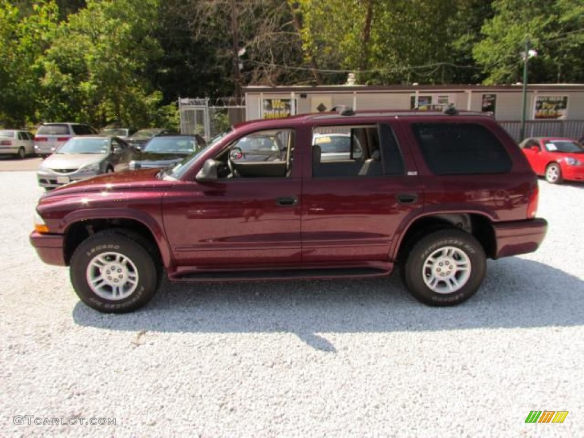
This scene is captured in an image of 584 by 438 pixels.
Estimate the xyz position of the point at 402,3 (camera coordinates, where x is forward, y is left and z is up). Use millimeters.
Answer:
(24938, -6564, 12806)

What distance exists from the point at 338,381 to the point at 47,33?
101 ft

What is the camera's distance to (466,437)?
7.95ft

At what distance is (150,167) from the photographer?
31.7 feet

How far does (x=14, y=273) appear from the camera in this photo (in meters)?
4.96

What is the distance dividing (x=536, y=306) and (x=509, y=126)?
19562mm

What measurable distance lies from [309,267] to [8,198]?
922 centimetres

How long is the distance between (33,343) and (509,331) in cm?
399

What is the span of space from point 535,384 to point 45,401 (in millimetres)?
3306

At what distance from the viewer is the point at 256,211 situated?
12.5 feet

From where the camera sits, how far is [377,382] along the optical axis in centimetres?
293

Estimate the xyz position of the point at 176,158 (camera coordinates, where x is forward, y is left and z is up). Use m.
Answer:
(10.17, 2.80, 1.47)

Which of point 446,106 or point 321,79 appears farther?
point 321,79

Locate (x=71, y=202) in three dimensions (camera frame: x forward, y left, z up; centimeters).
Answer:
(382, 201, 15)

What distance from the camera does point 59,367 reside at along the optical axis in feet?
10.2

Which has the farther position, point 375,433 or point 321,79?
point 321,79

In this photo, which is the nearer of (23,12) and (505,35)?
(505,35)

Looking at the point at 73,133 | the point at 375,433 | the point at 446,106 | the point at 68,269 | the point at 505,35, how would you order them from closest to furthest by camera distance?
1. the point at 375,433
2. the point at 446,106
3. the point at 68,269
4. the point at 73,133
5. the point at 505,35

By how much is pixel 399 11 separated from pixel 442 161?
2533 cm

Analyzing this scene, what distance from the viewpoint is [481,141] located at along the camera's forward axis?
402cm

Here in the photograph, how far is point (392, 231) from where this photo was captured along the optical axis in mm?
3914

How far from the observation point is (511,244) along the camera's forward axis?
405cm

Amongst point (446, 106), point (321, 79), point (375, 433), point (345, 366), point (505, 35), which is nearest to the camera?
point (375, 433)
